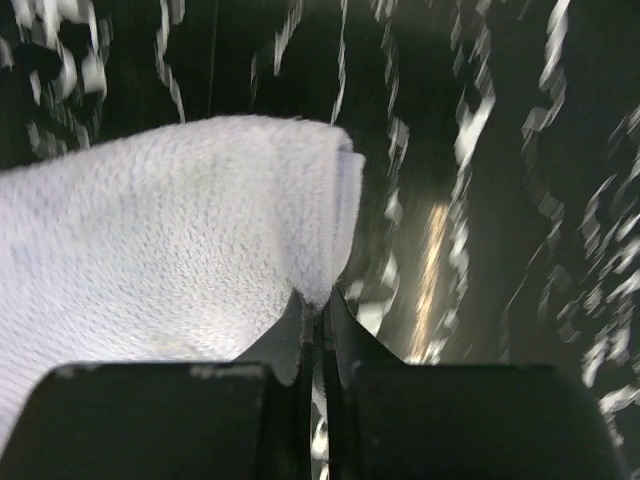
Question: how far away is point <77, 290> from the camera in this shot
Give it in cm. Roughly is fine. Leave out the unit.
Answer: 16

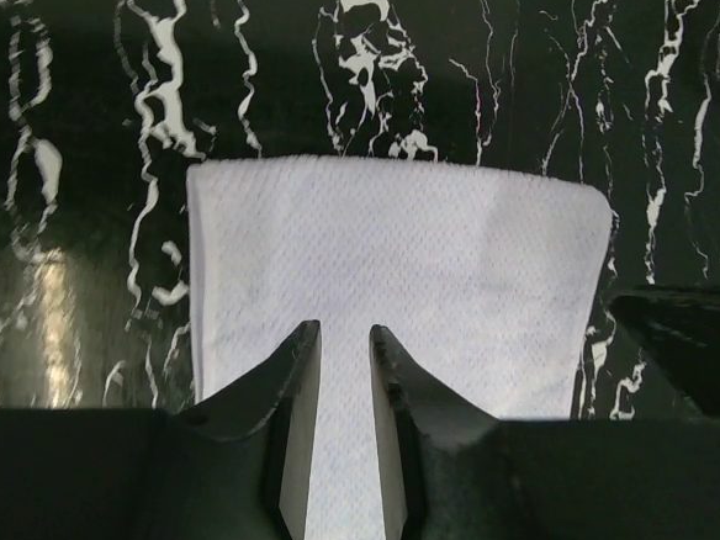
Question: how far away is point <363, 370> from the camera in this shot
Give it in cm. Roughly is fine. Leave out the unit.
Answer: 27

